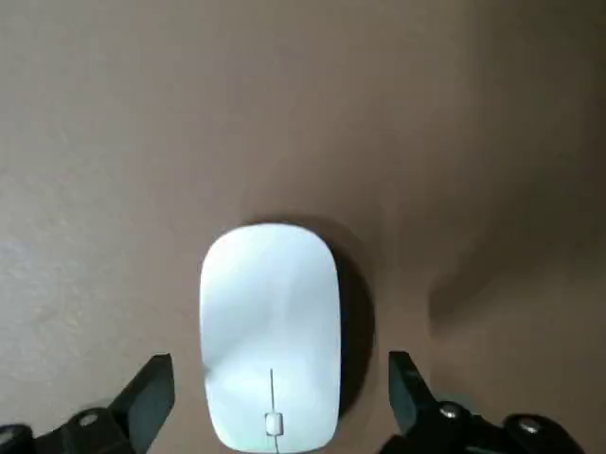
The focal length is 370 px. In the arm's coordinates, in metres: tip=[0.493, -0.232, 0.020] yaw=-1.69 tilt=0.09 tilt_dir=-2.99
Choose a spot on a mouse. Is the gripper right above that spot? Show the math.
Mouse: at (270, 332)
Spot straight below the gripper: (284, 356)
Error right in the picture ≈ -0.006 m
Error up in the picture ≈ 0.012 m
Picture right, in the arm's axes = (cos(yaw), sin(yaw)) = (cos(-1.69), sin(-1.69)) = (-0.119, -0.993)
Picture up, in the arm's axes = (-sin(yaw), cos(yaw)) = (0.993, -0.119)
Move = error right · picture right + error up · picture up = -0.006 · (-0.119, -0.993) + 0.012 · (0.993, -0.119) = (0.013, 0.005) m
Target = tip + move = (0.493, -0.232) + (0.013, 0.005) = (0.506, -0.227) m
Length of the move = √(0.013² + 0.005²) = 0.014 m
Lined up (within 0.02 m)? 0.014 < 0.02, so yes
